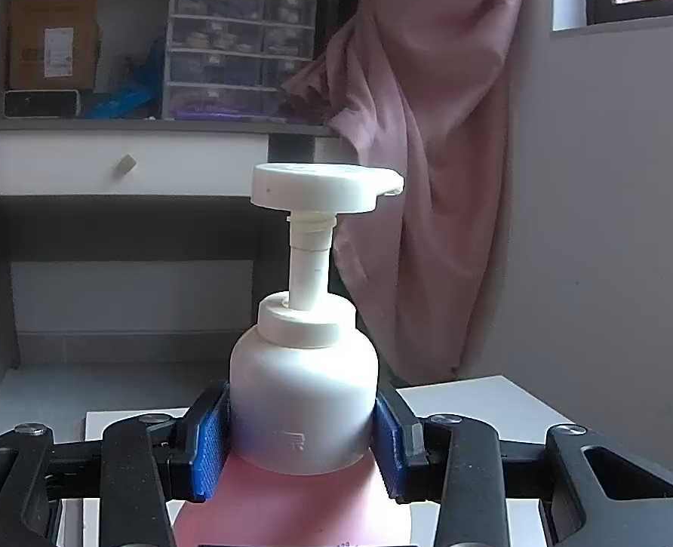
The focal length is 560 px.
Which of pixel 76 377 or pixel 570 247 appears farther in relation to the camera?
pixel 76 377

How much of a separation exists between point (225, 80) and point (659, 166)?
1.135 metres

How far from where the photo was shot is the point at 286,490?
11.9 centimetres

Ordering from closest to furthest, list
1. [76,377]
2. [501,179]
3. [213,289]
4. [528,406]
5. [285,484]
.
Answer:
[285,484] < [528,406] < [501,179] < [76,377] < [213,289]

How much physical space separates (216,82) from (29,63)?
57.2 cm

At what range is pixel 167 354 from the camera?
1942 millimetres

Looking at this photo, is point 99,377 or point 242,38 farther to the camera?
point 99,377

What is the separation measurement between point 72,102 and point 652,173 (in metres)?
1.501

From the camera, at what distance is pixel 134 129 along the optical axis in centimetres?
114.4

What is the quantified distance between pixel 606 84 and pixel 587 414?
666 mm

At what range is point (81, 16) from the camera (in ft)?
4.716

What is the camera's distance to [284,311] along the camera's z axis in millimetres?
119

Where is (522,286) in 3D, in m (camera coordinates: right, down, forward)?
(0.442, 0.033, 1.314)

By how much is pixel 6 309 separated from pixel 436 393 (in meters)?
1.498

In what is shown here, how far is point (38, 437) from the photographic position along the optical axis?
0.090 meters

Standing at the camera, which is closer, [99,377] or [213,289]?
[99,377]

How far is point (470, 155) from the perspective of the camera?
4.437 ft

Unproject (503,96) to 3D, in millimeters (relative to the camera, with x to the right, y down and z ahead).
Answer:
(410, -424, 1303)

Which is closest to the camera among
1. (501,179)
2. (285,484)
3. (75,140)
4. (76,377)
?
(285,484)

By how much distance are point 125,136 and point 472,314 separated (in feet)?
3.264

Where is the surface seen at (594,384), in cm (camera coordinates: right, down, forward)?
(53.1, 23.0, 107.7)

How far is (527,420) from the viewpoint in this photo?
0.570 metres

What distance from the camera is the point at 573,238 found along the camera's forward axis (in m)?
1.134
